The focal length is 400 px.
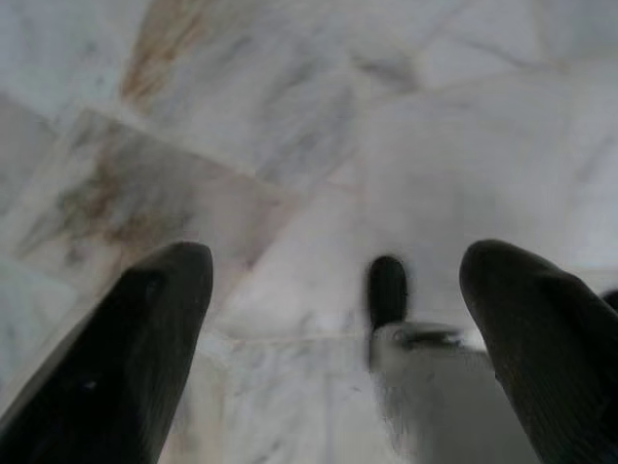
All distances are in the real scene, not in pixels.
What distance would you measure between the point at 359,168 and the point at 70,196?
0.56m

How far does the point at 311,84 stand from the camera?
0.67 metres

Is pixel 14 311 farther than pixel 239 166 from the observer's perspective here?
Yes

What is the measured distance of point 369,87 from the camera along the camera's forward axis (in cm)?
65.8

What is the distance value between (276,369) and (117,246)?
0.37 m

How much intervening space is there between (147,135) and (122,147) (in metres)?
0.06

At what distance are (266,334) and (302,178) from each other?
277 millimetres

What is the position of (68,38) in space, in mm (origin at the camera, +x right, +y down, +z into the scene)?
(-485, -391, 803)

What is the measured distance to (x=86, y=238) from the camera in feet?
2.50

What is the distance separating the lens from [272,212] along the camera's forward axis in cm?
68.8

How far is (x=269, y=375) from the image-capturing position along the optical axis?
0.70 metres

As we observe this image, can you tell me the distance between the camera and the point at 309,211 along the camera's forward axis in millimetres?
678

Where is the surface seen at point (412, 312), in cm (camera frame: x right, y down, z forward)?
(17.2, 13.3, 66.0)

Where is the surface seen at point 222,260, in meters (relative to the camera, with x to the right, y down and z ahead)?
(-0.151, 0.051, 0.704)

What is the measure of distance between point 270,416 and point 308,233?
0.33m

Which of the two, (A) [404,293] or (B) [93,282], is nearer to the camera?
(A) [404,293]

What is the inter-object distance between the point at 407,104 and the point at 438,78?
0.207 feet

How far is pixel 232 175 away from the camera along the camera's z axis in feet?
2.29

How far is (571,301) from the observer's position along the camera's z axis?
0.07m

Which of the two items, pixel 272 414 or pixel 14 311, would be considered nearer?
pixel 272 414

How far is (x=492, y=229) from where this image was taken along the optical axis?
2.083 ft
